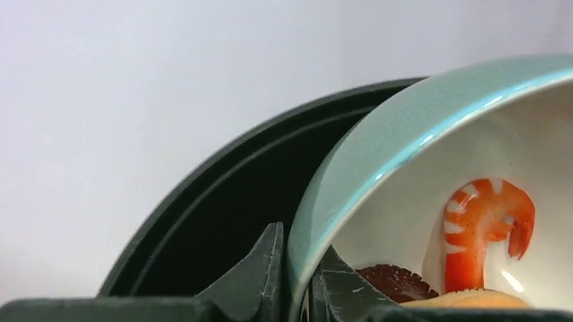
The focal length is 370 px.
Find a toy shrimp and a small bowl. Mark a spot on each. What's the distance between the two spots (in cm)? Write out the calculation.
Toy shrimp: at (491, 207), depth ~ 17.7 cm
Small bowl: at (534, 120), depth ~ 15.0 cm
Gap across the image ~ 3.7 cm
Depth gap = 17.7 - 15.0 = 2.7 cm
Total distance = sqrt(gap across the image**2 + depth gap**2) = sqrt(3.7**2 + 2.7**2) = 4.6 cm
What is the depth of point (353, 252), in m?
0.169
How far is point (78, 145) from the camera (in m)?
0.353
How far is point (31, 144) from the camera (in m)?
0.343
